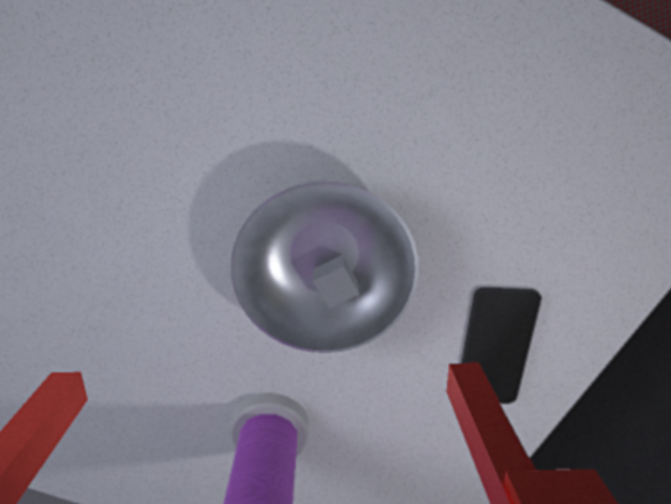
Query: camera distance: the point at (x=456, y=437) less than the bowl at (x=311, y=242)?
(A) No (B) Yes
Result: (A) No
Query: Does the gap between the lens and the block at (x=336, y=282) exceed 20 cm?
(A) Yes (B) No
Result: (A) Yes
Query: 200 cm — is the point at (x=639, y=8) closer than that to the camera?
(A) No (B) Yes
Result: (B) Yes
Query: Which is farther away in this picture, the point at (x=605, y=101) or the phone at (x=501, y=336)?
(A) the phone at (x=501, y=336) (B) the point at (x=605, y=101)
Result: (A) the phone at (x=501, y=336)
Query: what depth is the point at (x=375, y=142) at
(A) 89.8 cm (B) 42.8 cm
Result: (B) 42.8 cm
Query: How far is the point at (x=482, y=3) from where the picture was taken?
(A) 71.3 cm (B) 38.6 cm
Result: (B) 38.6 cm
Query: How far from the point at (x=375, y=142) is the phone at (x=501, y=336)?
(A) 8.8 cm (B) 14.7 cm (C) 24.6 cm
Result: (C) 24.6 cm
